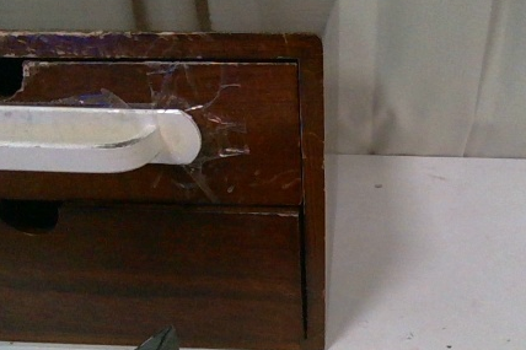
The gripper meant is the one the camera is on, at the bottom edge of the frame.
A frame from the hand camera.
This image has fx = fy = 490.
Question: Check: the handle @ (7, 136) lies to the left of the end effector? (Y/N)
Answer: Y

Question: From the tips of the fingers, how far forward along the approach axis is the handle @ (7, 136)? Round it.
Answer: 16cm

